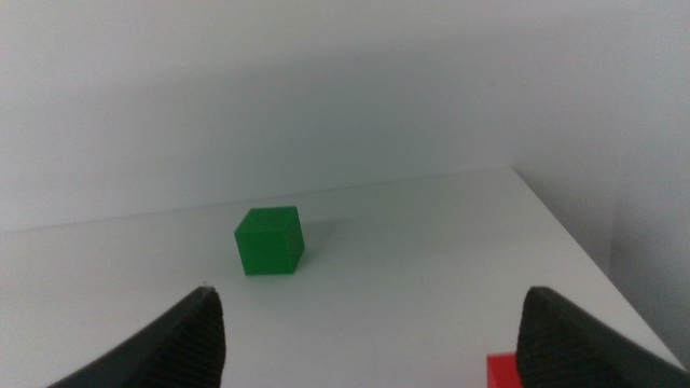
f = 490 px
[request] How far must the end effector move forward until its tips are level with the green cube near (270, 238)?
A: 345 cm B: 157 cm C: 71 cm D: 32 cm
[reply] D: 32 cm
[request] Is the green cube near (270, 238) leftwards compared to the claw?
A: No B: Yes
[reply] B: Yes
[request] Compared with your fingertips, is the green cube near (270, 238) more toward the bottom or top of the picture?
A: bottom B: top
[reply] B: top
